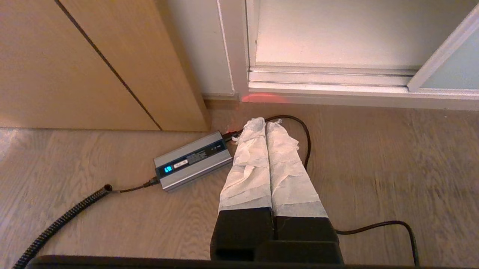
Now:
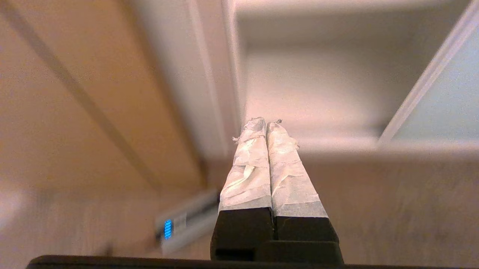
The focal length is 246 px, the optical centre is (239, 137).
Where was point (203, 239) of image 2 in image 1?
[205, 183]
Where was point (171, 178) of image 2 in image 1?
[173, 118]
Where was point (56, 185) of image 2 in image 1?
[52, 121]
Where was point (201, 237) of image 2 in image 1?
[204, 180]
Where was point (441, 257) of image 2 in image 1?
[456, 213]
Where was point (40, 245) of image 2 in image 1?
[41, 181]
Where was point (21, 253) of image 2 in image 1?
[24, 187]
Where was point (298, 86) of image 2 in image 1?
[319, 22]
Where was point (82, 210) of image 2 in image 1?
[81, 149]
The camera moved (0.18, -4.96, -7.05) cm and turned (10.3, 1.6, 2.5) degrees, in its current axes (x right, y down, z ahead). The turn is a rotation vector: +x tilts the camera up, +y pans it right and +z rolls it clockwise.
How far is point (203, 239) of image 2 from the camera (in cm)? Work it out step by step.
Same point in image 1: (205, 183)
Lens distortion: small
Corrected for the turn = (205, 183) rotated by (-10.3, -1.6, -2.5) degrees = (199, 233)
Disparity in y = 233 − 239 = -6 px, too small to triangulate
Depth by eye ≈ 76.8 cm
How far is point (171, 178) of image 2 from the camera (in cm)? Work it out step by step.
Same point in image 1: (173, 118)
Lens distortion: small
Corrected for the turn = (173, 118) rotated by (-10.3, -1.6, -2.5) degrees = (166, 165)
Disparity in y = 165 − 178 = -13 px
Pixels from centre = 165 − 137 = 28 px
Depth = (focal length × move down − pixels from centre × move ahead) ÷ disparity = (246 × (-4.96) − 28 × (-7.05)) ÷ (-13) = (-1220.16 − (-197.4)) ÷ (-13) = -1022.76 ÷ (-13) = 78.7 cm
